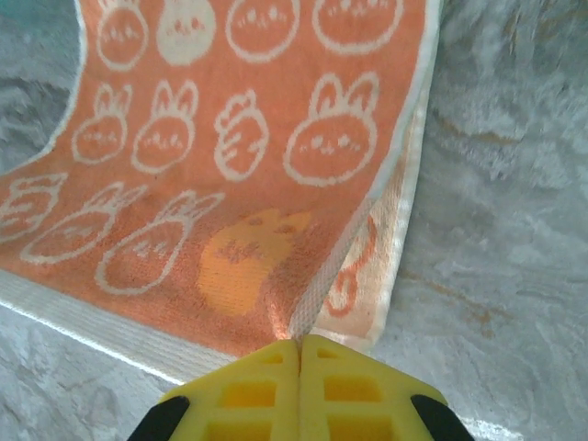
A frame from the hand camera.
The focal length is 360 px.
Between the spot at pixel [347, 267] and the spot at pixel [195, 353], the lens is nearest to the spot at pixel [195, 353].
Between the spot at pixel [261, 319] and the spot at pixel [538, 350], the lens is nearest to the spot at pixel [261, 319].
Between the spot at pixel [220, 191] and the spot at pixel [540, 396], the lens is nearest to the spot at pixel [540, 396].
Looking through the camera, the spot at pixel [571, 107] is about 0.148 meters away.
